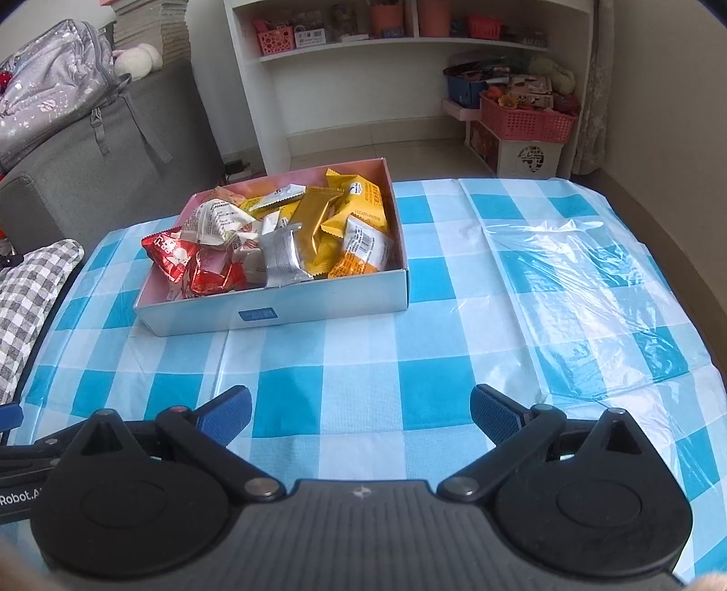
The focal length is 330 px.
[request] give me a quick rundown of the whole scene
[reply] A black two-finger gripper is over a table with a blue and white checked cover. An open box full of shiny snack-style packets sits toward the far left of the table. Behind it there's a white shelf unit holding baskets and assorted items, with a grey padded piece of furniture on the left.
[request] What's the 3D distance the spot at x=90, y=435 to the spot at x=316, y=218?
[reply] 263mm.
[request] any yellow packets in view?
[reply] Yes, there are.
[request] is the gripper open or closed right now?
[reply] It's open, with the two fingers spread wide apart.
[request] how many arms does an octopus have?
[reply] Eight arms
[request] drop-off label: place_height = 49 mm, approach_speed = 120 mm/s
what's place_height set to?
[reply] The place height is set to 49 mm.
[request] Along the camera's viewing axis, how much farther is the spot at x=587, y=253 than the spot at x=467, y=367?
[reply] 63mm.
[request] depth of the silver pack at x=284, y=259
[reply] 252mm.
